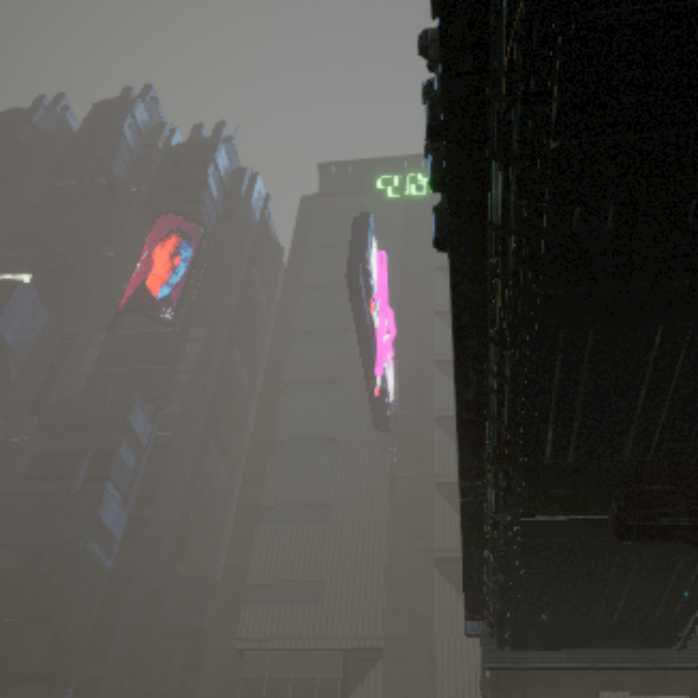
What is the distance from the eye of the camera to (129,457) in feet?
164

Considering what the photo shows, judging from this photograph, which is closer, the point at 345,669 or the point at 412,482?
the point at 345,669

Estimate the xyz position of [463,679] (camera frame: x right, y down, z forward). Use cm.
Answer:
(641, 1849, 3538)

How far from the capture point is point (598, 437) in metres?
10.1

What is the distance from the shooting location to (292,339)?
63.8 meters

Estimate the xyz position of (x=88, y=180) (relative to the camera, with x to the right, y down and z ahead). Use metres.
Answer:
(-26.68, -16.47, 77.30)

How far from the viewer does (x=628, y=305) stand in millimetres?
8479

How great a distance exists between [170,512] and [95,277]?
3058cm

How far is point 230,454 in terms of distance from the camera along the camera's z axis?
5998 cm

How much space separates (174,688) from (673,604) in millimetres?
36049

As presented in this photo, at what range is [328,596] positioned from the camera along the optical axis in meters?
40.6

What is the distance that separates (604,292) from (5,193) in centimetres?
8262

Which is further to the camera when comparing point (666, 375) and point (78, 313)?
point (78, 313)

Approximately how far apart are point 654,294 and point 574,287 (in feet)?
3.16

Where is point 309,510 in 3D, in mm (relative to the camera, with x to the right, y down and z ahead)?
(-2707, 11221, 46080)

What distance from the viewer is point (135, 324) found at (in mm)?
63831

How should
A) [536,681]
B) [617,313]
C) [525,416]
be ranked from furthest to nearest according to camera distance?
[536,681] → [525,416] → [617,313]

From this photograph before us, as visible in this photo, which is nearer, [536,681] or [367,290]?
[536,681]

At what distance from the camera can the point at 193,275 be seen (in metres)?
68.1

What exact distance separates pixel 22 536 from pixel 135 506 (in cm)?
754

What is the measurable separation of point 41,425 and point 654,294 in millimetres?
49893

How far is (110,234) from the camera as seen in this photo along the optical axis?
7562 centimetres

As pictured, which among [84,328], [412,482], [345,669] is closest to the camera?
[345,669]
